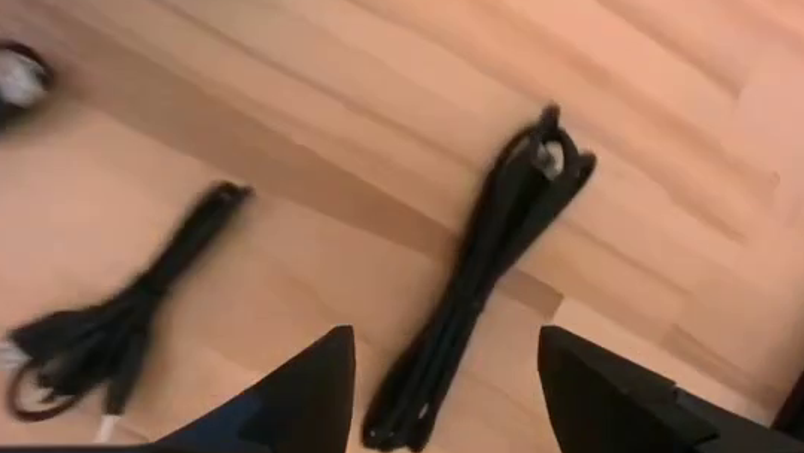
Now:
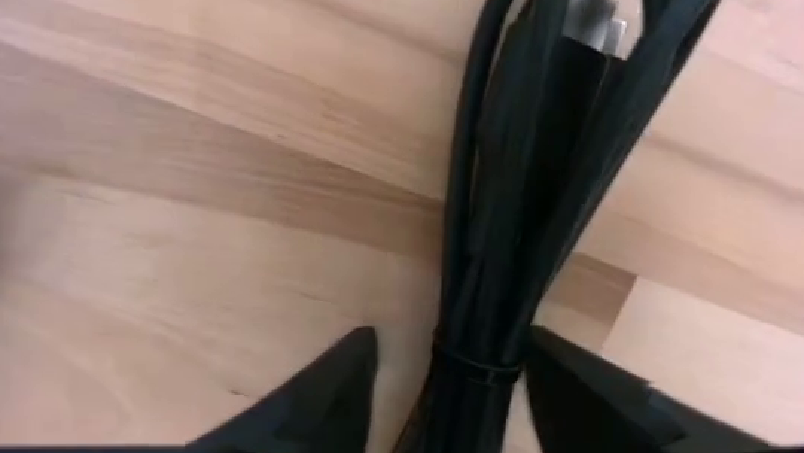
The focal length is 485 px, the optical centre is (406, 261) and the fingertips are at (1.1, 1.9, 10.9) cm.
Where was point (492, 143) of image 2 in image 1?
[493, 206]
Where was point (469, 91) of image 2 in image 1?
[487, 185]
